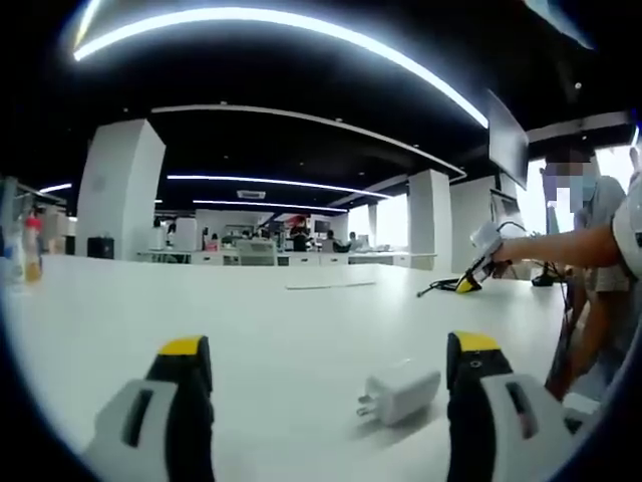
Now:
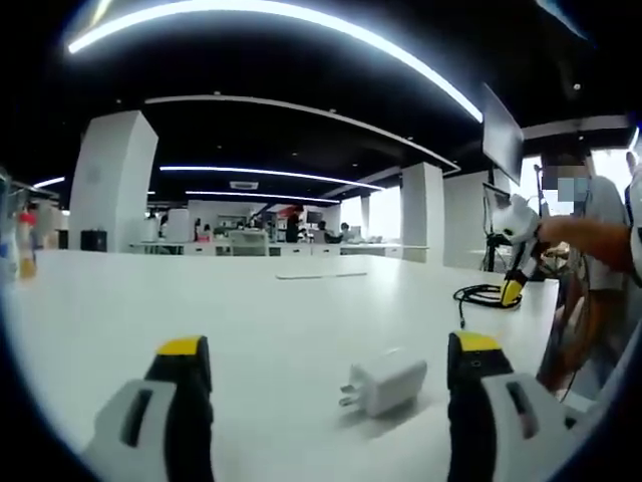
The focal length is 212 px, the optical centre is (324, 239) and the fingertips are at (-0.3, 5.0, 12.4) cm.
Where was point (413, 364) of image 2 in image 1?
[427, 375]
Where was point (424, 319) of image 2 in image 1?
[434, 328]
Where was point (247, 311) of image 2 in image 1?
[256, 321]
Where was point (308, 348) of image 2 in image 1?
[320, 359]
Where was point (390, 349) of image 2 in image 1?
[403, 360]
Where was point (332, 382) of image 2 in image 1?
[346, 392]
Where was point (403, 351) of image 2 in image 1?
[416, 362]
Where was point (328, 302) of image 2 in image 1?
[338, 312]
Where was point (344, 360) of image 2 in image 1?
[357, 371]
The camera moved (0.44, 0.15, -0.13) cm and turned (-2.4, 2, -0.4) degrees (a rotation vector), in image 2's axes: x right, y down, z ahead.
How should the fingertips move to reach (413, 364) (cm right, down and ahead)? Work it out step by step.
Same point in image 1: (427, 375)
Lens distortion: too large to triangulate
Depth by eye ≈ 11.3 cm
Right of the camera ≈ 5.9 cm
Down from the camera ≈ 8.2 cm
Offset = (right, down, depth) − fingertips = (5.9, 8.2, 11.3) − (-0.3, 5.0, 12.4) = (6.2, 3.2, -1.1) cm
Between the fingers? no
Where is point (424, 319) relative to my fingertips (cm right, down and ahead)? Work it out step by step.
Same point in image 1: (434, 328)
Lens distortion: too large to triangulate
Depth by eye ≈ 27.8 cm
Right of the camera ≈ 15.1 cm
Down from the camera ≈ 12.1 cm
Offset = (right, down, depth) − fingertips = (15.1, 12.1, 27.8) − (-0.3, 5.0, 12.4) = (15.4, 7.1, 15.4) cm
Between the fingers? no
